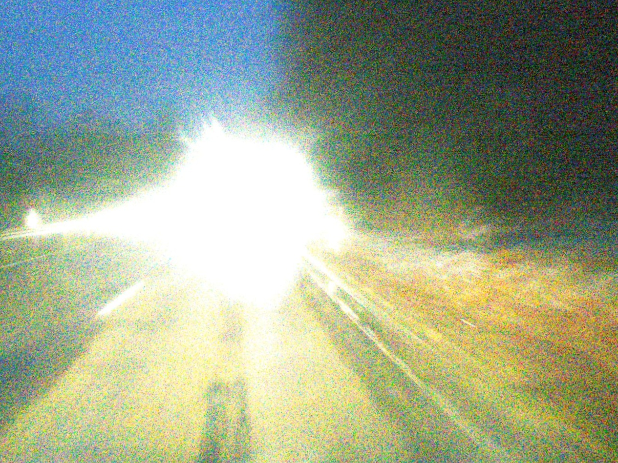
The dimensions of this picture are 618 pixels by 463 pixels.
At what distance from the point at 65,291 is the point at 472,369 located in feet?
27.3

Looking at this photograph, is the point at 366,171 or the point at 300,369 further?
the point at 366,171

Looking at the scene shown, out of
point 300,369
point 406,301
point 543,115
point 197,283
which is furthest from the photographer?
point 543,115

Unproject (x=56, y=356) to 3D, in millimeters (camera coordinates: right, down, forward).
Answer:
(-2491, 1185, 7682)

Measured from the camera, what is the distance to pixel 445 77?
28104mm

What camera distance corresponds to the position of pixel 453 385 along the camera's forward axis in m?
7.12

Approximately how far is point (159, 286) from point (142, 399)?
784cm

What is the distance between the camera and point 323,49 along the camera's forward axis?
31.7 meters

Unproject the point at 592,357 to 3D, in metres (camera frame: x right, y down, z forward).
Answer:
(2.44, 1.03, 7.02)

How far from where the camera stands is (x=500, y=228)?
60.8 feet

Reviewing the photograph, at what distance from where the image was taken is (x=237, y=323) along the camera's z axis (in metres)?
10.4

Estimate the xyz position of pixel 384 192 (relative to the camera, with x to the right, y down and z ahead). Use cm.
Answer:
(356, -177, 3779)

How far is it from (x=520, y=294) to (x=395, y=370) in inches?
120

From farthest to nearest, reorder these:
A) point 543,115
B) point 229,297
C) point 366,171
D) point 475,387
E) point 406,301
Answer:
point 366,171
point 543,115
point 229,297
point 406,301
point 475,387

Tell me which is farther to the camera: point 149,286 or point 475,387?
point 149,286

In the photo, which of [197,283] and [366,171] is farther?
[366,171]

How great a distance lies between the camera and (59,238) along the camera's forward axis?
79.2 ft

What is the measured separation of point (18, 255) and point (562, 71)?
15.0 meters

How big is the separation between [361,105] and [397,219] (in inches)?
457

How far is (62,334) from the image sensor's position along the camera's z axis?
9104 millimetres

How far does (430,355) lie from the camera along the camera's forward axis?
8203mm

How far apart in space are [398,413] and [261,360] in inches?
85.0

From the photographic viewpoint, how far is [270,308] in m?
11.8
